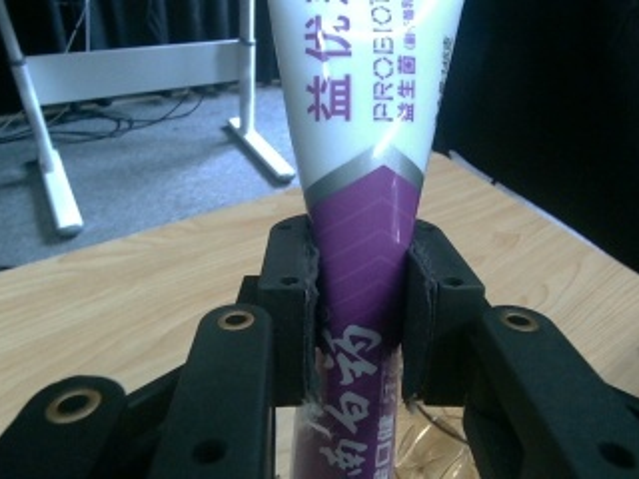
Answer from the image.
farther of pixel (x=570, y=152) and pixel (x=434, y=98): Pixel (x=570, y=152)
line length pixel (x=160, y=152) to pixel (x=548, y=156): 4.4ft
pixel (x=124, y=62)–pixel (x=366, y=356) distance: 5.2ft
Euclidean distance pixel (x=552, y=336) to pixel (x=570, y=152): 4.5ft
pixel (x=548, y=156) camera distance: 4.2ft
